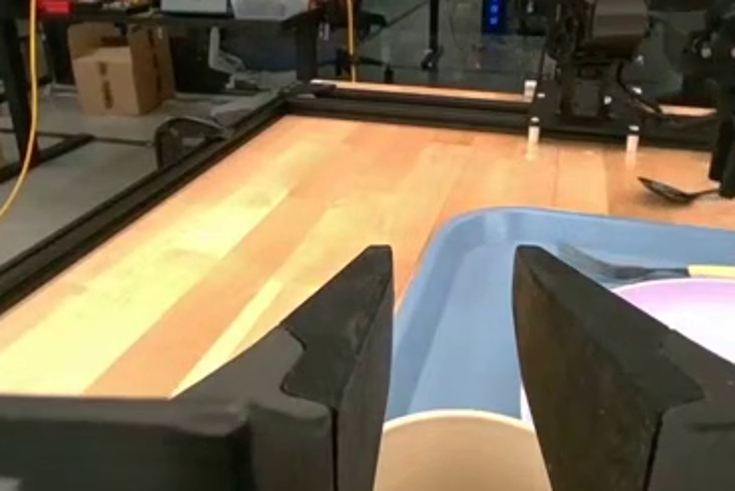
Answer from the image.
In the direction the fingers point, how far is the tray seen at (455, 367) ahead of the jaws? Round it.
22 cm
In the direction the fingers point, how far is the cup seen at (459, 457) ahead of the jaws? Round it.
5 cm
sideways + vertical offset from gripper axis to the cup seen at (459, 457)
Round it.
1 cm to the right / 9 cm down
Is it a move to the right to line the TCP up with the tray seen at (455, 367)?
yes
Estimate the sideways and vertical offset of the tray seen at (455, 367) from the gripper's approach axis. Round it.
3 cm to the right / 19 cm down
